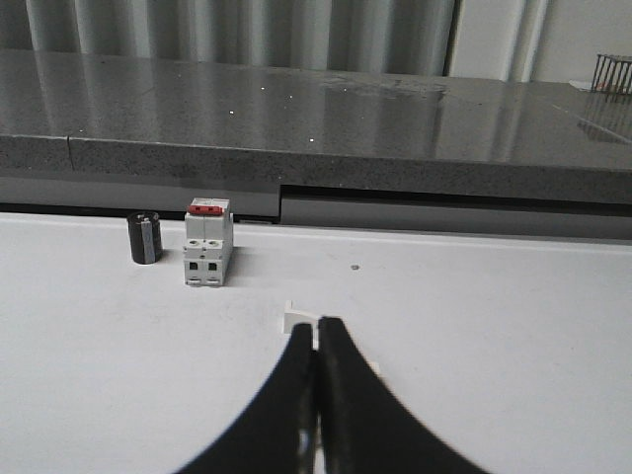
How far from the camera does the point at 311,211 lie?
581mm

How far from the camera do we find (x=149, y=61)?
106.2 centimetres

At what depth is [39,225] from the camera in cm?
54.7

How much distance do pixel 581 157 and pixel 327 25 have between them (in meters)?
0.69

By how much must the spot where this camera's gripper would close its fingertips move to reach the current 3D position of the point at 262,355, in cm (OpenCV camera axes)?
(-4.3, 7.0, 26.4)

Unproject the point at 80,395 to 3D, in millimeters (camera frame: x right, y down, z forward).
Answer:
(-158, 116, 334)

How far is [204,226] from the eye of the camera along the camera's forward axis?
17.58 inches

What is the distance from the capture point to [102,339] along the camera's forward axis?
0.39 metres

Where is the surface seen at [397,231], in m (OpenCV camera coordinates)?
(0.103, 0.007, 0.589)

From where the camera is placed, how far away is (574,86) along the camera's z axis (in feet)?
3.87

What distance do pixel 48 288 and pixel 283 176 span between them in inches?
10.27

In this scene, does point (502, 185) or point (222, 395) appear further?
point (502, 185)

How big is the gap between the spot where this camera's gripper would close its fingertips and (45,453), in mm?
261

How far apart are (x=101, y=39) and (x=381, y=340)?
41.11 inches

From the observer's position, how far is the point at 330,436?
8.4 cm

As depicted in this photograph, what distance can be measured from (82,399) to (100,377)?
2.1 cm

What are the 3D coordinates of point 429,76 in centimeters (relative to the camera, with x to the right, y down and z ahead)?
(27.4, -35.2, 115.3)

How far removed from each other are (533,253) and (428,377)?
10.45 inches

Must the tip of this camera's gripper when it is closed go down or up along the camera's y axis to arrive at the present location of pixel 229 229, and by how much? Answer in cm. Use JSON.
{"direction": "up", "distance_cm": 2.8}

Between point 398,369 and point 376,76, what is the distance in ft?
2.77

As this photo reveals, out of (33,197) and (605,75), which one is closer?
(33,197)

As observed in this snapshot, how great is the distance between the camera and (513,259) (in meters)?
0.55

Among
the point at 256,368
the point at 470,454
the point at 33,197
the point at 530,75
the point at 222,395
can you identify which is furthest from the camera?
the point at 530,75

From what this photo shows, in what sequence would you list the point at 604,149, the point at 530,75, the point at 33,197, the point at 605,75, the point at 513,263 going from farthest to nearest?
the point at 530,75
the point at 605,75
the point at 604,149
the point at 33,197
the point at 513,263

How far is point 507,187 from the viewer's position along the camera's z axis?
56.4 centimetres

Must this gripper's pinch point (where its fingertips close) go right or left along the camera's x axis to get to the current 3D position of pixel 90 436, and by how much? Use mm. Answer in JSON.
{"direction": "left", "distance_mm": 141}

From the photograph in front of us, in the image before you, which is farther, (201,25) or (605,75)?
(605,75)
